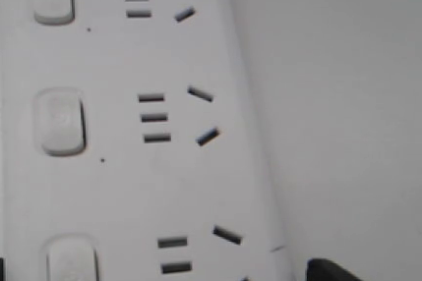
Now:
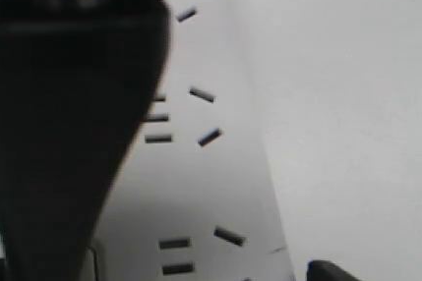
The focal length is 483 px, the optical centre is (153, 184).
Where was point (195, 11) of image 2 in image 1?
[193, 11]
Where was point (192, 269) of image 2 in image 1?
[191, 268]
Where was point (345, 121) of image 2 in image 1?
[342, 123]
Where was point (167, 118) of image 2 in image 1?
[166, 117]
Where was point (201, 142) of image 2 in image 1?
[200, 142]
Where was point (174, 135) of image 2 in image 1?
[173, 134]
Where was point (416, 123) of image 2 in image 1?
[412, 125]
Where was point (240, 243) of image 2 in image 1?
[239, 241]
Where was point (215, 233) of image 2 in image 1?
[214, 232]
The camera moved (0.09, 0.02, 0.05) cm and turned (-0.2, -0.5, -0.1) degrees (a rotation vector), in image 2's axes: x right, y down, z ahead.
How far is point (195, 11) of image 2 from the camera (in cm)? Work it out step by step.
In image 1: (193, 11)
Lens distortion: small
Corrected for the turn = (193, 11) rotated by (0.2, 0.5, 0.1) degrees = (198, 9)
Disparity in x = 198 - 195 = 3 px, too small to triangulate
Estimated depth ≈ 14.4 cm
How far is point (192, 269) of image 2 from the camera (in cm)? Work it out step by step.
In image 1: (191, 268)
Lens distortion: small
Corrected for the turn = (191, 268) rotated by (0.2, 0.5, 0.1) degrees = (195, 266)
Disparity in x = 195 - 192 = 3 px, too small to triangulate
Estimated depth ≈ 11.5 cm
